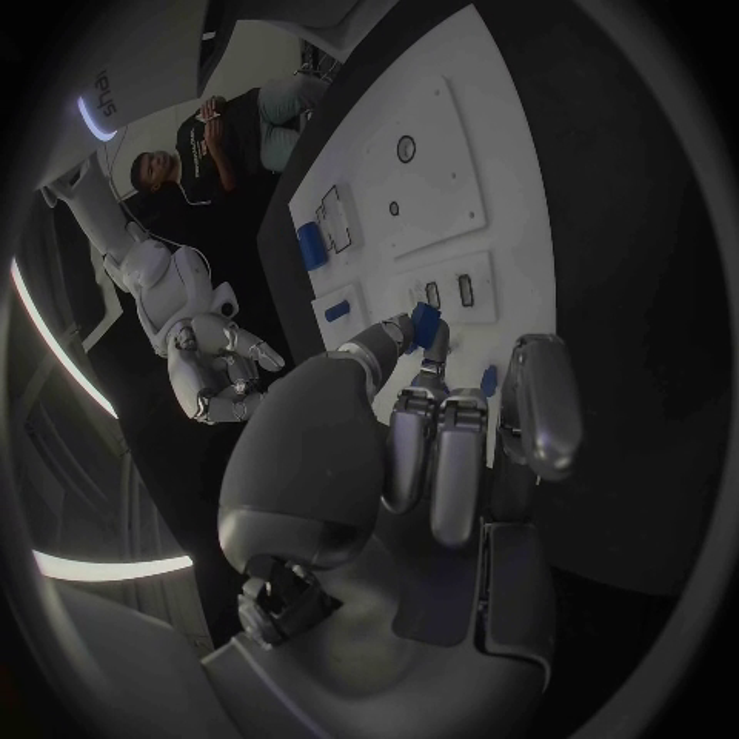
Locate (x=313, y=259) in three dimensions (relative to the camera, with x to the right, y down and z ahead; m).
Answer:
(-0.093, -0.139, 0.300)

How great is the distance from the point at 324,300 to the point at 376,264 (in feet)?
0.45

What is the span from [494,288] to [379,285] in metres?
0.14

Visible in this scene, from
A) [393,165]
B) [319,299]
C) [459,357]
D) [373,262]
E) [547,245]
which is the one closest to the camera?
[547,245]

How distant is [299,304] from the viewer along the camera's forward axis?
18.57 inches

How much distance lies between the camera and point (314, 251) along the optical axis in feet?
0.97

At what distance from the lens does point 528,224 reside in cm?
11.7

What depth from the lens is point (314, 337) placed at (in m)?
0.47

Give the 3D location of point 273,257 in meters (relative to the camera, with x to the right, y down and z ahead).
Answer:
(-0.273, -0.247, 0.501)

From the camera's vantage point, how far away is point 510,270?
142mm

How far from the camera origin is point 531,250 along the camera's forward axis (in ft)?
0.40

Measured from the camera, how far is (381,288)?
25.9 centimetres

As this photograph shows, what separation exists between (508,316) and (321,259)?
269 mm

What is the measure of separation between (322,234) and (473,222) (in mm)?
230

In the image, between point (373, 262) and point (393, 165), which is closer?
point (393, 165)

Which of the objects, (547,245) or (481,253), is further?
(481,253)

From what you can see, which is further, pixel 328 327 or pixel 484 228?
pixel 328 327

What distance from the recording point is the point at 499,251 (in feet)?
0.47

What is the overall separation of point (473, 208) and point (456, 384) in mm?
151

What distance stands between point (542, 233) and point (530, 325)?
2.46 inches

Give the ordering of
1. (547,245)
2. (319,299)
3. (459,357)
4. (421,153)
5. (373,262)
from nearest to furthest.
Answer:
(547,245) < (421,153) < (459,357) < (373,262) < (319,299)

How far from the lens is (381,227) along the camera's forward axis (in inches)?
8.34

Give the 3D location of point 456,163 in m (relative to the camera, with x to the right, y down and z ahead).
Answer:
(0.068, -0.134, 0.129)
